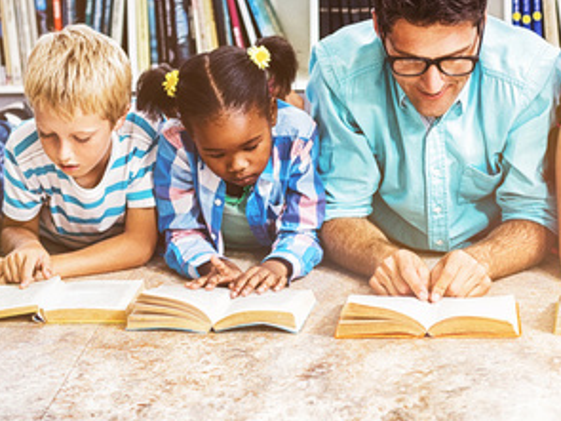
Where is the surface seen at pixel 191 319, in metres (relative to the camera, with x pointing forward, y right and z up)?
(2.07, -0.15, -0.19)

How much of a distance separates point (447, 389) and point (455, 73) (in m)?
0.60

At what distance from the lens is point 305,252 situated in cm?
230

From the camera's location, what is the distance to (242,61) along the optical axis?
7.17 feet

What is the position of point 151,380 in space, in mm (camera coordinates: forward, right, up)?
(1873, -199, -262)

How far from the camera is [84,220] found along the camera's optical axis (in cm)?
241

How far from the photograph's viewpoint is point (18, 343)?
207 cm

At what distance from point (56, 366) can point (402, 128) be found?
77cm

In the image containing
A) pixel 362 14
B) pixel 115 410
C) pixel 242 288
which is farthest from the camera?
pixel 362 14

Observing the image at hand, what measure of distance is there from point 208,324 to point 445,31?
643 mm

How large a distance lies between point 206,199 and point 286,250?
0.61ft

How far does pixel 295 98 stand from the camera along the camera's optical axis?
283 centimetres

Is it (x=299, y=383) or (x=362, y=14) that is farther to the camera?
(x=362, y=14)

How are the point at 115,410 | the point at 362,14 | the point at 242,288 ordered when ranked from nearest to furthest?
the point at 115,410 → the point at 242,288 → the point at 362,14

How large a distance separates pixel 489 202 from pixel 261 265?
481 mm

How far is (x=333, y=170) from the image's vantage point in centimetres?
233

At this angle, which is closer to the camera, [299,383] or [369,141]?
[299,383]

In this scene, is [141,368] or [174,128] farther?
[174,128]

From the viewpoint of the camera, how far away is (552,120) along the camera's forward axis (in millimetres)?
2230

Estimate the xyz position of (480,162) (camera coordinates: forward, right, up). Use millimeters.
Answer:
(2253, 381, 91)

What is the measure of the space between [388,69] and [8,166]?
772 millimetres

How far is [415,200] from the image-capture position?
7.57 feet

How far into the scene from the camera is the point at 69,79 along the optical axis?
222 cm
